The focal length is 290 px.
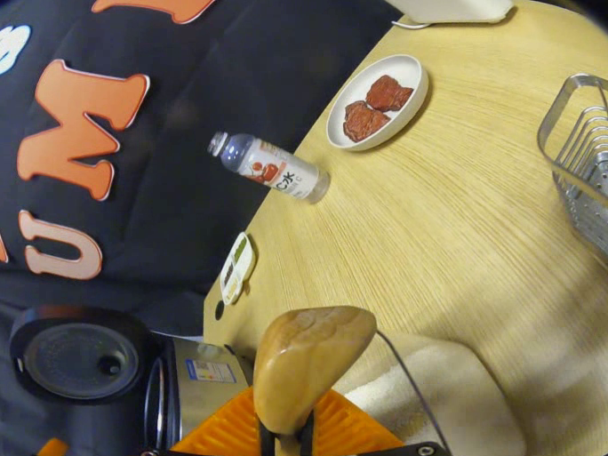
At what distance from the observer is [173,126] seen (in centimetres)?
56.1

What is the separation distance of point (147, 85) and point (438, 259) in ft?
2.114

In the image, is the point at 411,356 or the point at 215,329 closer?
the point at 411,356

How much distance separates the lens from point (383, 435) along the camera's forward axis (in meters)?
0.077

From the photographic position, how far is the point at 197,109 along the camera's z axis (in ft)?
1.816

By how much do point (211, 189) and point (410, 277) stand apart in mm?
576

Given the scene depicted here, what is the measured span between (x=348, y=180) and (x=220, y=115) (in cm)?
36.8

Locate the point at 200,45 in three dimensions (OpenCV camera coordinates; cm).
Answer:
(-20.5, -44.9, 45.9)

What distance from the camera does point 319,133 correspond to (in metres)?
0.564

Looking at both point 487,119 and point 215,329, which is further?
point 215,329

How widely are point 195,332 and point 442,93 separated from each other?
1224 mm

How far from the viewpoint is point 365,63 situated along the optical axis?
0.513 meters

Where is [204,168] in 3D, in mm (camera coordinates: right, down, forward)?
(-238, -168, 646)

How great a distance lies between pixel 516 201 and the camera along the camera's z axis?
0.579 ft

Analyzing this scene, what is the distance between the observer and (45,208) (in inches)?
21.46

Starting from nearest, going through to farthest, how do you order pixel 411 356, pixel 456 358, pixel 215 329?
pixel 456 358
pixel 411 356
pixel 215 329

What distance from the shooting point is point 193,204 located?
0.699m

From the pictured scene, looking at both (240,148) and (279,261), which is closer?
(240,148)

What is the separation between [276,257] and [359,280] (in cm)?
23.9

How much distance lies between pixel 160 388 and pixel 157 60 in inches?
26.45

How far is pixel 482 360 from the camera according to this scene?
0.150m

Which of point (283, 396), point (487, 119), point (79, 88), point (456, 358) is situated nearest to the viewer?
point (283, 396)

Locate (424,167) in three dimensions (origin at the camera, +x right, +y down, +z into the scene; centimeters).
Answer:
(12.9, -7.5, 28.1)
